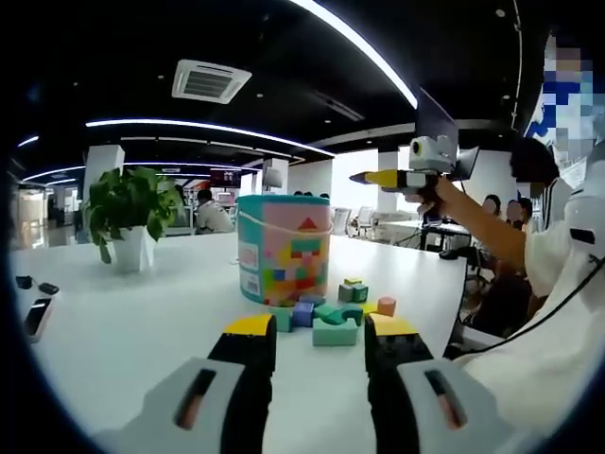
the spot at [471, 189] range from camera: 3558 millimeters
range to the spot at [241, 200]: 347 millimeters
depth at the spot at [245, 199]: 339 millimeters
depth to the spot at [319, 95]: 2899 millimeters
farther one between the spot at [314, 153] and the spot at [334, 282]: the spot at [314, 153]
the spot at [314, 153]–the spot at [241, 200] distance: 5865 millimeters
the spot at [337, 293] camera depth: 418 millimeters
